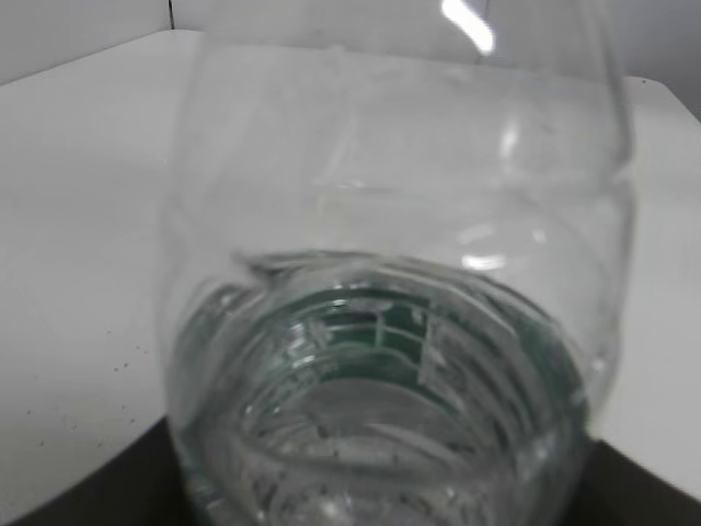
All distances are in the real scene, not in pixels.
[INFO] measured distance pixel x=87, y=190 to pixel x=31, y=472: 19 cm
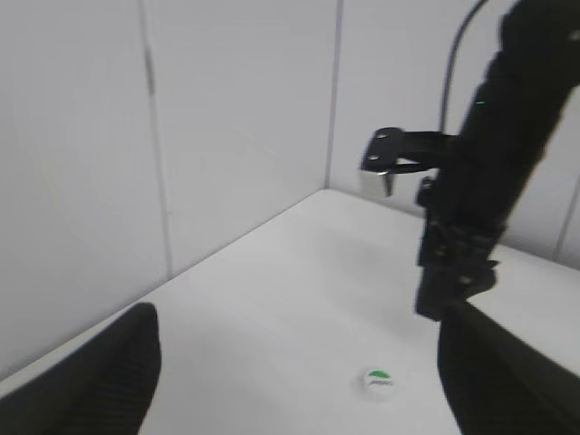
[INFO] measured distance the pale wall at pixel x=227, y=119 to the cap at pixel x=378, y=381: 36 cm
